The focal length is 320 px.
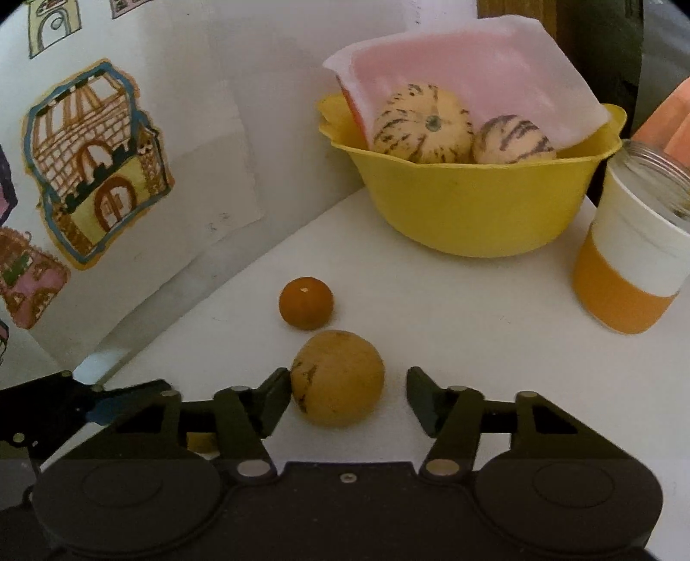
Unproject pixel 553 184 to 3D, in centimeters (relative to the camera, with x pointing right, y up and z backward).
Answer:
(10.0, 5.6, -12.8)

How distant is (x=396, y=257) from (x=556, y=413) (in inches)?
6.60

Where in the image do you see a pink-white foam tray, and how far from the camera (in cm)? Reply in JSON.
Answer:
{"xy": [474, 64], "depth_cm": 15.0}

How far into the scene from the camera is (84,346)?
153 mm

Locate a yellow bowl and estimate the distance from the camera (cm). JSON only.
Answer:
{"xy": [469, 207], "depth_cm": 15.2}

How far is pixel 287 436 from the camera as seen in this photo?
0.154 metres

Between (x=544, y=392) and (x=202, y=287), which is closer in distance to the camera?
(x=544, y=392)

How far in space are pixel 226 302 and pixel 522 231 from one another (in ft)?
0.661

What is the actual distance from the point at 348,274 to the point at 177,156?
138 mm

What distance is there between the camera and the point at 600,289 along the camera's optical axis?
155 mm

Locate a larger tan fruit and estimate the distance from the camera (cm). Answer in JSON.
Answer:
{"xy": [339, 378], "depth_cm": 13.6}

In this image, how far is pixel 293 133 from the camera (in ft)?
0.715

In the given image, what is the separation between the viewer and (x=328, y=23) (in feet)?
0.592

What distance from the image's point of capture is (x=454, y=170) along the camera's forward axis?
12.8cm

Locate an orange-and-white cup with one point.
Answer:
(634, 258)

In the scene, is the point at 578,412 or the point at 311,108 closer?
the point at 578,412

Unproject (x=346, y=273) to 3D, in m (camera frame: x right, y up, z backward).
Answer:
(-0.002, 0.017, -0.223)

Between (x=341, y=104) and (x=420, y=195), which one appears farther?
(x=341, y=104)

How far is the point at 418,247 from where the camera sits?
0.231 meters

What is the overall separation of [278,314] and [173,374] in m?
0.083

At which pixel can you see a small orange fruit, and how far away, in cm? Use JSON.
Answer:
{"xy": [306, 302], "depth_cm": 18.5}

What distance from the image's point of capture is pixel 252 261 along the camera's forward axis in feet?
0.805
